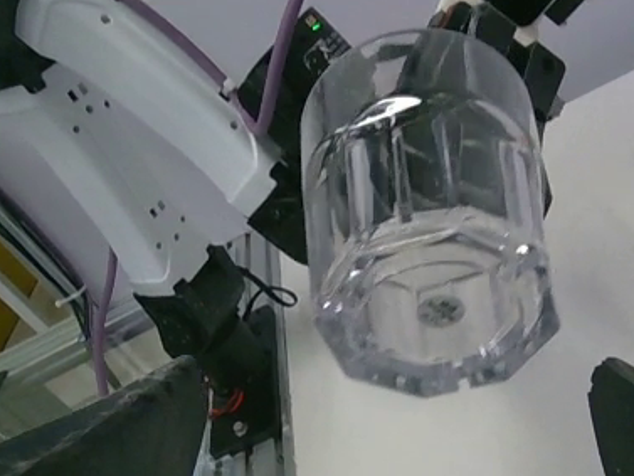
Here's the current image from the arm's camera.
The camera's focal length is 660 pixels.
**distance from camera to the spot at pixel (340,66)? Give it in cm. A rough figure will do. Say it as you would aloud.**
Twenty-one centimetres

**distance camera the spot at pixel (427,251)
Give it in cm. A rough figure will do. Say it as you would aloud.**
Fifteen centimetres

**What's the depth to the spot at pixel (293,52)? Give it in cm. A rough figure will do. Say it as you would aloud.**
Thirty-six centimetres

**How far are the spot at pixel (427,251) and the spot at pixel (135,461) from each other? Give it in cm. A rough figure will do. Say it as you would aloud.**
Eight centimetres

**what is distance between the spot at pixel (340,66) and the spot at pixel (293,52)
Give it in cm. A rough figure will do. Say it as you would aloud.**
Sixteen centimetres

